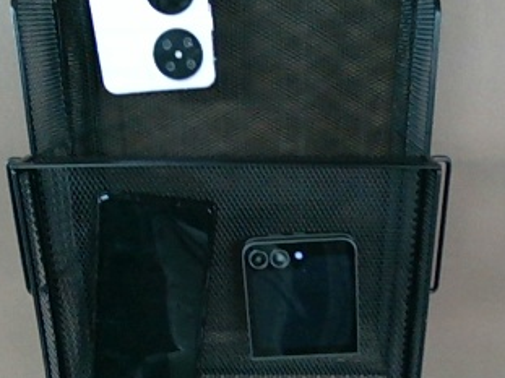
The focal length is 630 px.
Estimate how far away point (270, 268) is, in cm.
44.8
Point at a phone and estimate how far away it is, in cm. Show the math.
Position in the image: (297, 274)
Edges: (245, 297), (355, 294)
Span in pixels = sqrt((355 - 245)^2 + (297 - 294)^2) = 110 px
Physical span: about 8.0 cm
Depth = focal length * physical span / span in pixels = 630 * 8.0 / 110 = 45.8 cm
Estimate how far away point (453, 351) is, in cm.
58.0
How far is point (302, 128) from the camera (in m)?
0.506
